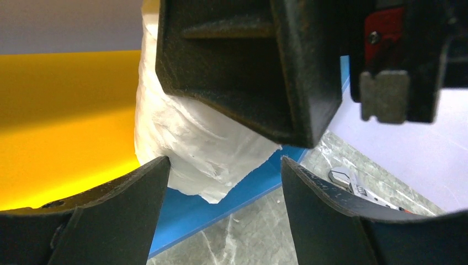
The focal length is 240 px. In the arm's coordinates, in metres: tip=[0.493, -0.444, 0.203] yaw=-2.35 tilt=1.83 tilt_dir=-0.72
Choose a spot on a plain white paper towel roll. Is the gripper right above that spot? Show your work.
Plain white paper towel roll: pixel (215, 150)
Where the gripper would land: (214, 193)
Error right in the picture ≈ -0.009 m
Error up in the picture ≈ -0.021 m (as if seen from straight overhead; perspective puts the point's pixel above the landing spot)
Picture right, in the arm's axes = (cos(yaw), sin(yaw)) = (cos(-2.35), sin(-2.35)) = (-0.703, -0.711)
Picture up, in the arm's axes = (-sin(yaw), cos(yaw)) = (0.711, -0.703)
Move = error right × picture right + error up × picture up = -0.009 × (-0.703, -0.711) + (-0.021) × (0.711, -0.703) = (-0.009, 0.021) m
Target = tip + move = (0.493, -0.444) + (-0.009, 0.021) = (0.484, -0.423) m
Distance to move = √((-0.009)² + 0.021²) = 0.023 m
Lined up (within 0.02 m)? 0.023 ≥ 0.02, so no
